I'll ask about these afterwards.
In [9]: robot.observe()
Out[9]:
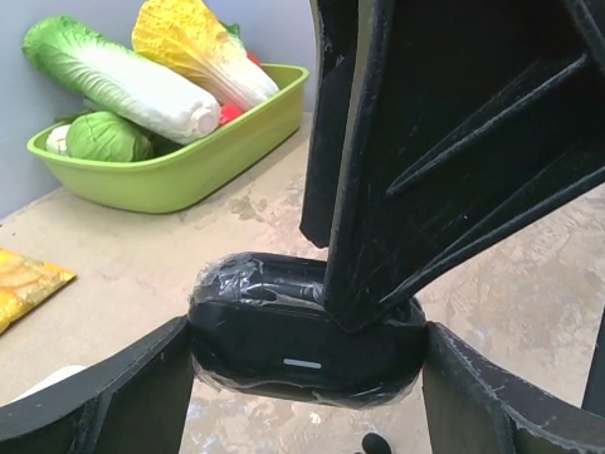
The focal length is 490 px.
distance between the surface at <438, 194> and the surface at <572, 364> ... 29 centimeters
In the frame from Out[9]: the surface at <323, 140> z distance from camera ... 18 centimeters
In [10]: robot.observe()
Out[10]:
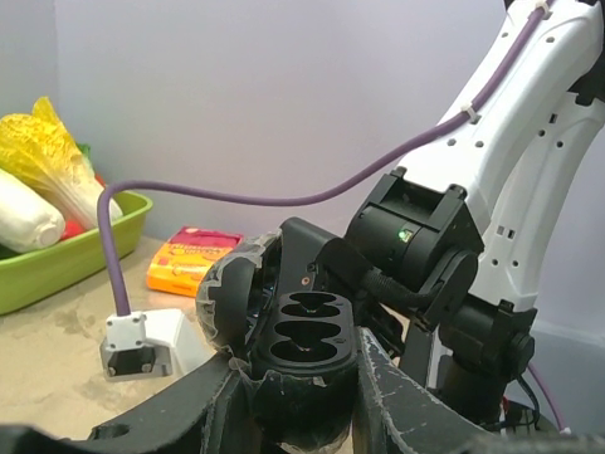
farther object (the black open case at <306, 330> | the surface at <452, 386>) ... The surface at <452, 386>
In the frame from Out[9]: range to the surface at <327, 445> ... 31 centimeters
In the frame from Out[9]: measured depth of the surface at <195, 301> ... 13 centimeters
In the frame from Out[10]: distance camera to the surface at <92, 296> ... 66 centimeters
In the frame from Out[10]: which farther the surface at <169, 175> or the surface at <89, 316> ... The surface at <169, 175>
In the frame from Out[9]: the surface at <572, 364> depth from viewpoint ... 33 centimeters
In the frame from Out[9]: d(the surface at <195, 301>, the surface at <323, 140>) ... 8 centimeters
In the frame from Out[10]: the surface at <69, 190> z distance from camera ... 68 centimeters
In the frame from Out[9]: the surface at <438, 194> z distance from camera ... 11 centimeters
